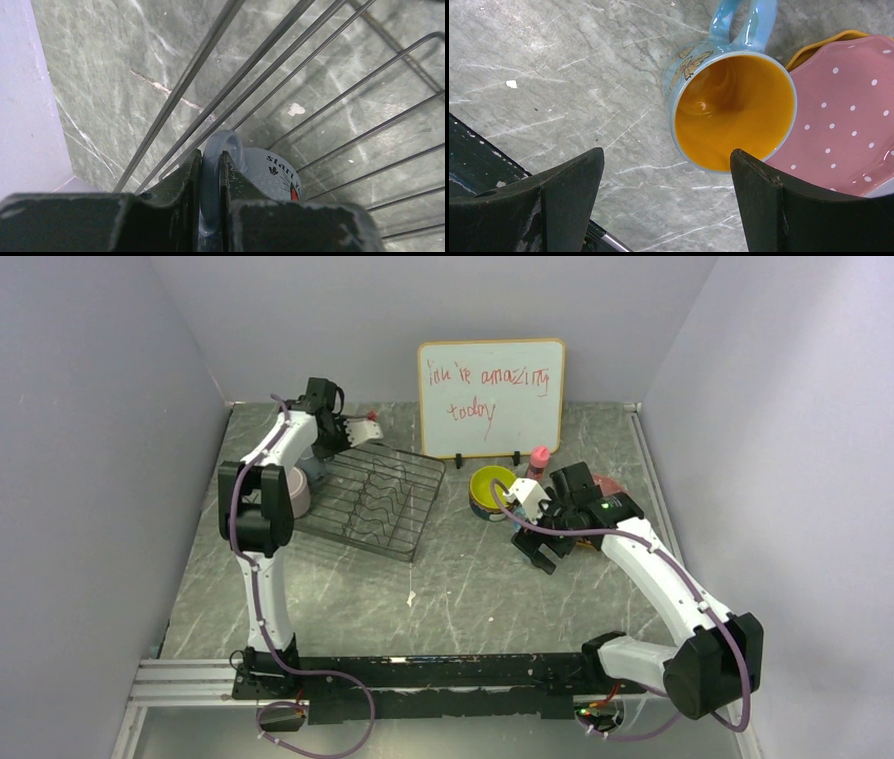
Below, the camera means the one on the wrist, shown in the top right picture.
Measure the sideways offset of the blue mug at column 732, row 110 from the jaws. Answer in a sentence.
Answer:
In the left-right direction, the blue mug at column 732, row 110 is displaced from the claw by 64 mm right.
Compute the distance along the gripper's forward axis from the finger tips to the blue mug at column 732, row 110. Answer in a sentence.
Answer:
The gripper's remaining advance to be level with the blue mug at column 732, row 110 is 79 mm.
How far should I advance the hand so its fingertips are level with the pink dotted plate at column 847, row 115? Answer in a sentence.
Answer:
Along where the gripper points, the separation between its tips and the pink dotted plate at column 847, row 115 is 94 mm.
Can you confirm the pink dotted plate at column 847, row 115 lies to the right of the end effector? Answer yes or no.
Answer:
Yes
